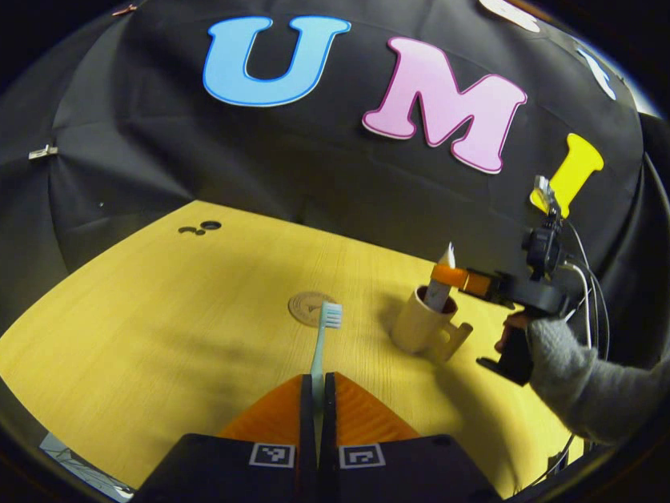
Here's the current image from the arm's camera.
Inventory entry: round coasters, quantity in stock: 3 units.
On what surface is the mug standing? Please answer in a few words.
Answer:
A yellow wooden tabletop.
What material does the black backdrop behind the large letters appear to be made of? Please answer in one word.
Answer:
Fabric
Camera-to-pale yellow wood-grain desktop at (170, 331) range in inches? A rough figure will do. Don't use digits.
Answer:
Eleven inches.
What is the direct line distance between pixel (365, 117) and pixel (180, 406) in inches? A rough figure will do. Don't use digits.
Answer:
Twenty-six inches.
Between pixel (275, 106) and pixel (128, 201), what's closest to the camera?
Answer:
Pixel (275, 106).
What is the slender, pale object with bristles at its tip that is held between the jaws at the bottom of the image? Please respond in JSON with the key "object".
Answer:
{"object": "toothbrush"}
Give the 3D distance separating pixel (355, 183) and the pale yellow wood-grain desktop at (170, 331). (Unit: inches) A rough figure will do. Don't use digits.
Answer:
Twenty-one inches.
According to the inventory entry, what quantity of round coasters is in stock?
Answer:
The inventory entry lists 3 units of round coasters in stock.
